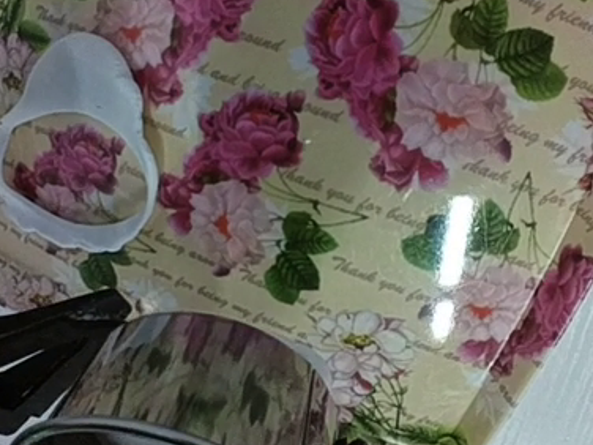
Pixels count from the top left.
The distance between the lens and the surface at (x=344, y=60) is fifteen centimetres.
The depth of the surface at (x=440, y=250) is seventeen centimetres.
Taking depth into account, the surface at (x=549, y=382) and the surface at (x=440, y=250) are seven centimetres apart.
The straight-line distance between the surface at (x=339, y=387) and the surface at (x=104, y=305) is ten centimetres.
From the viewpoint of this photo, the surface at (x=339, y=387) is twenty-one centimetres away.
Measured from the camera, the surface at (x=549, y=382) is eighteen centimetres away.
